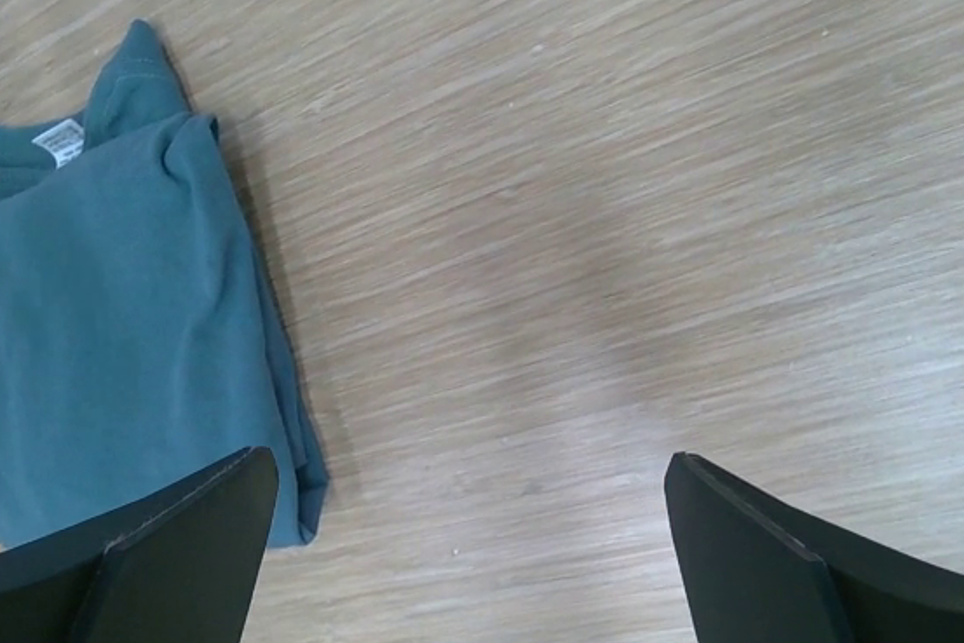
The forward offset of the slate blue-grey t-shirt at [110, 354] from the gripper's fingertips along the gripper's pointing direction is 13.0 centimeters.
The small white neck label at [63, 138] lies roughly 31.9 centimeters from the fingertips.
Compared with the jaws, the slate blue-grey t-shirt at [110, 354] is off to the left.
